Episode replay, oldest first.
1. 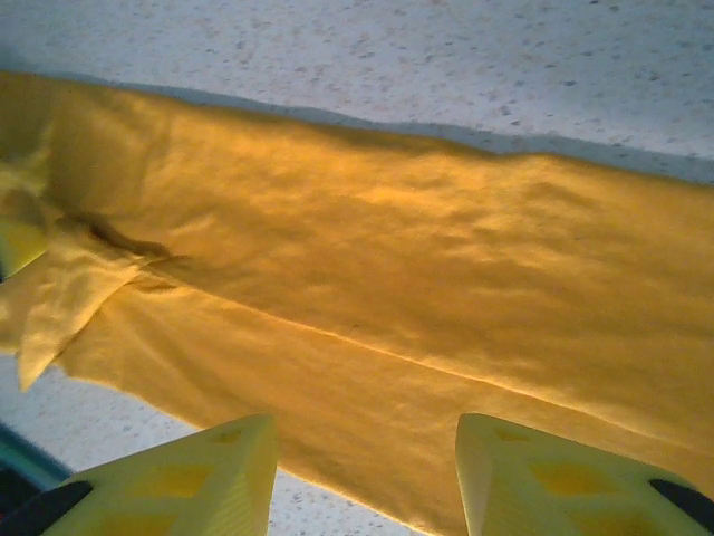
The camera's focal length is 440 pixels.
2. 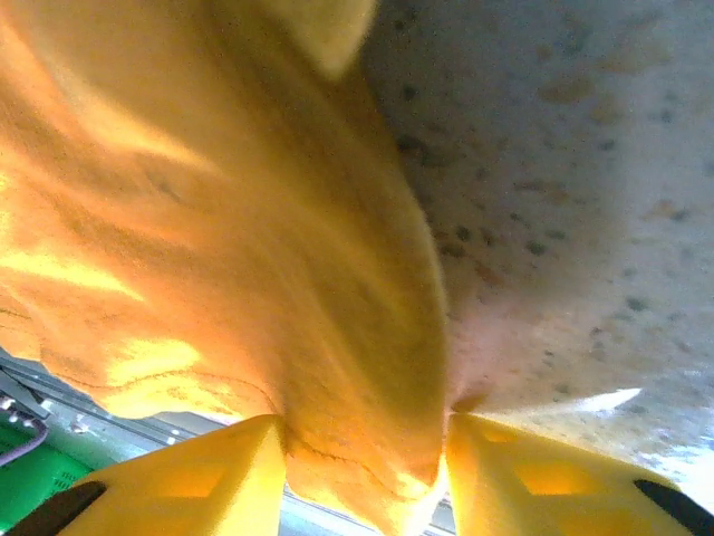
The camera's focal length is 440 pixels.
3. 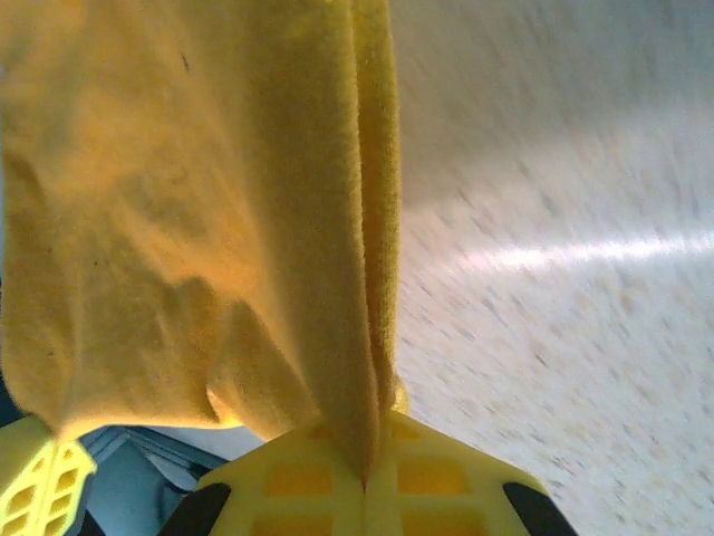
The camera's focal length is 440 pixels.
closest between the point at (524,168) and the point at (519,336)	point at (524,168)
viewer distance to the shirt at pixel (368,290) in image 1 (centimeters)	23.1
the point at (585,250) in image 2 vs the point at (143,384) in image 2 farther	point at (143,384) in image 2
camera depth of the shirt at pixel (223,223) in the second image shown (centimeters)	6.4
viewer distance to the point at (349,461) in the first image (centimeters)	25.3
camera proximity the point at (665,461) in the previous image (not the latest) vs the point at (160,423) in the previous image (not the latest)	point at (665,461) in the previous image (not the latest)
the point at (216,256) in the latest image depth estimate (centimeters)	16.1
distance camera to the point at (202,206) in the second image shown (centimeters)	6.3
